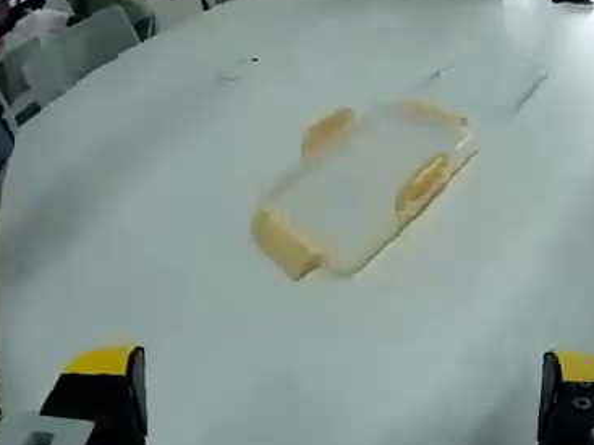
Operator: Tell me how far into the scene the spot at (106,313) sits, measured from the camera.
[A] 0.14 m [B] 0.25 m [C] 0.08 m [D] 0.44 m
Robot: B
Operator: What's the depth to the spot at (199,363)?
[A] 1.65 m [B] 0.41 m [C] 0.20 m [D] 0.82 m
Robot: C
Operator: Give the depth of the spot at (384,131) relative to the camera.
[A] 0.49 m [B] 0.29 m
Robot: B
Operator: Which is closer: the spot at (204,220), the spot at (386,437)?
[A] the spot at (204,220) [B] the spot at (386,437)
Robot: B
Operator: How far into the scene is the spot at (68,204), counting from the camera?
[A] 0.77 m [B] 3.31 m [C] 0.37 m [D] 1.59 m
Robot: C
